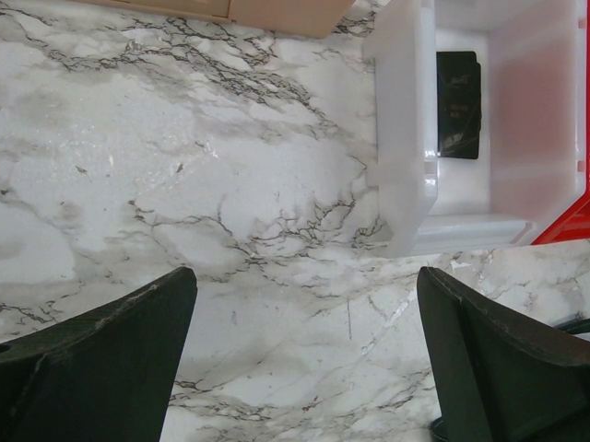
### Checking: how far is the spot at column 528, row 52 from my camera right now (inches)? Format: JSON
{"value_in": 10.8}

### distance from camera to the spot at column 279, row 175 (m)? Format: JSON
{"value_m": 0.274}

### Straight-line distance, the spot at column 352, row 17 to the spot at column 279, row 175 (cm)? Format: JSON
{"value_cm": 12.4}

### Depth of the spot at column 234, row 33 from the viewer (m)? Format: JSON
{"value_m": 0.263}

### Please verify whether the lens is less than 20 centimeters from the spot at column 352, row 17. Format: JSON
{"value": false}

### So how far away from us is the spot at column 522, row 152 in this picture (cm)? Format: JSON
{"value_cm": 29.0}

